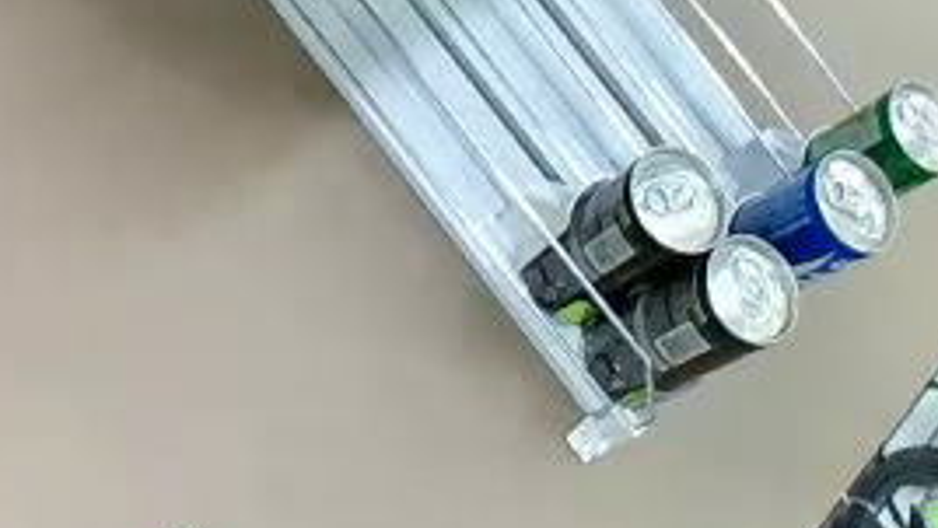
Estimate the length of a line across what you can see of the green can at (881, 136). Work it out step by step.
True size ≈ 4.6 cm
Edges: (864, 109), (912, 186)
Size in pixels = √((912 − 864)² + (186 − 109)²) = 91 px
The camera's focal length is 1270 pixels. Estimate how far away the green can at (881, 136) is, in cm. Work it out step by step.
Distance = focal length × true size ÷ size in pixels = 1270 × 4.6 ÷ 91 = 64.2 cm
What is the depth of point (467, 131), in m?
0.67
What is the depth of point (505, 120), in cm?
68.0
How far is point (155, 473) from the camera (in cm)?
54.5
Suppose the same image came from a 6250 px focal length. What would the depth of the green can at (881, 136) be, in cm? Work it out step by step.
Distance = focal length × true size ÷ size in pixels = 6250 × 4.6 ÷ 91 = 315.9 cm
